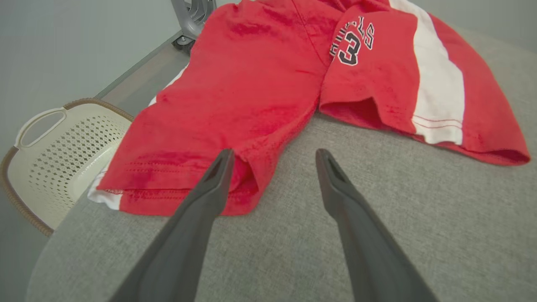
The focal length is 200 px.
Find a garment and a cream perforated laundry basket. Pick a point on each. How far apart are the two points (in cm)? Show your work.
Garment: at (268, 92), depth ≈ 16.9 cm
Cream perforated laundry basket: at (58, 155), depth ≈ 47.5 cm
Gap in the image plane ≈ 52.4 cm
Depth gap = 47.5 - 16.9 = 30.6 cm
Total distance = √(gap in the image plane² + depth gap²) = √(52.4² + 30.6²) = 60.7 cm
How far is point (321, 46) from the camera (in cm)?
19.5
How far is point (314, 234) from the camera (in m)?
0.121
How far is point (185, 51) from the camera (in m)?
0.796
